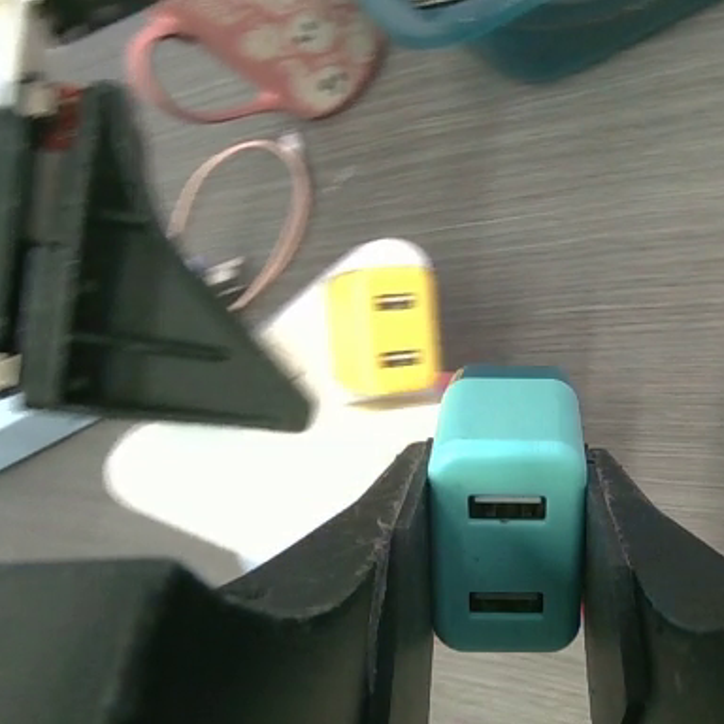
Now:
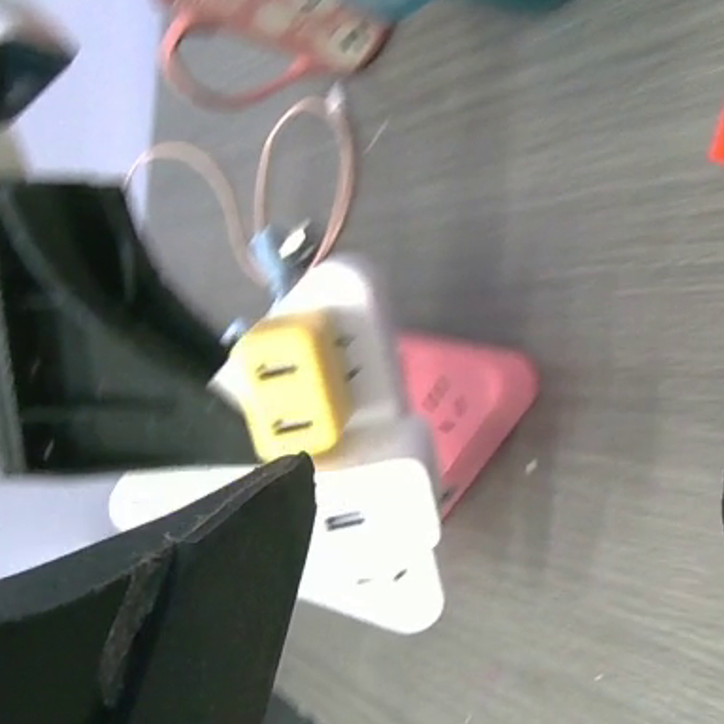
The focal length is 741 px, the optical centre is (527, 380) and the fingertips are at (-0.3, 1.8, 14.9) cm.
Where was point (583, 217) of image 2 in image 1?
[579, 261]
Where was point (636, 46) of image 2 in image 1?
[642, 117]
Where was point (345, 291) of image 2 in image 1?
[409, 260]
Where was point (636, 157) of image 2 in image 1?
[640, 209]
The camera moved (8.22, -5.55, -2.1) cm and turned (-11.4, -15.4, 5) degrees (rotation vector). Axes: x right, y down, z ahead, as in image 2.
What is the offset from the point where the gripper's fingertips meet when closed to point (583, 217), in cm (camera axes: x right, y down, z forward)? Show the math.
Match in image 1: (579, 261)
Lens distortion: small
Without the rotation = (579, 261) rotated by (11.4, 15.4, -5) degrees = (779, 76)
Disparity in x = 779 - 583 = 196 px
Pixels from centre = 779 - 527 = 252 px
Depth = (focal length * move right - pixels from centre * move ahead) / disparity = (741 * 8.22 - 252 * (-2.1)) / 196 = (6091.02 - (-529.2)) / 196 = 6620.22 / 196 = 33.8 cm
Right of the camera = (x - centre x) * depth / focal length = (583 - 527) * 33.8 / 741 = 2.6 cm
Down from the camera = (y - centre y) * depth / focal length = (217 - 380) * 33.8 / 741 = -7.4 cm
Offset = (right, down, depth) - fingertips = (2.6, -7.4, 33.8) - (-0.3, 1.8, 14.9) = (2.9, -9.2, 18.9) cm
Between the fingers? no
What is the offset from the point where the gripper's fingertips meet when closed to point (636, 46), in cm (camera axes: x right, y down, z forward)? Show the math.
Match in image 1: (642, 117)
Lens distortion: small
Without the rotation = (642, 117) rotated by (11.4, 15.4, -5) degrees = (849, -118)
Disparity in x = 849 - 636 = 213 px
Pixels from centre = 849 - 527 = 322 px
Depth = (focal length * move right - pixels from centre * move ahead) / disparity = (741 * 8.22 - 322 * (-2.1)) / 213 = (6091.02 - (-676.2)) / 213 = 6767.22 / 213 = 31.8 cm
Right of the camera ≈ 4.7 cm
Down from the camera ≈ -14.5 cm
Offset = (right, down, depth) - fingertips = (4.7, -14.5, 31.8) - (-0.3, 1.8, 14.9) = (5.0, -16.3, 16.9) cm
Between the fingers? no
